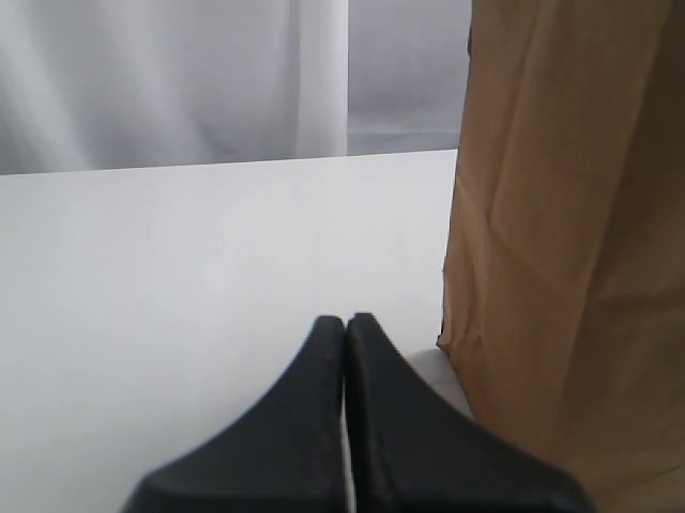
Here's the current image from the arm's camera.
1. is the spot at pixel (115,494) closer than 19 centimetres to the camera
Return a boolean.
false
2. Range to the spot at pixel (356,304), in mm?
413 millimetres
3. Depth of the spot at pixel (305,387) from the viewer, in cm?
8.3 centimetres
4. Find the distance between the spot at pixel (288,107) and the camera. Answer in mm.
661 millimetres
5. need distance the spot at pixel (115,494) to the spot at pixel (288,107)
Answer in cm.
48.1 centimetres
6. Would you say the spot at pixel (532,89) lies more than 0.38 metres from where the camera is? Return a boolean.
false
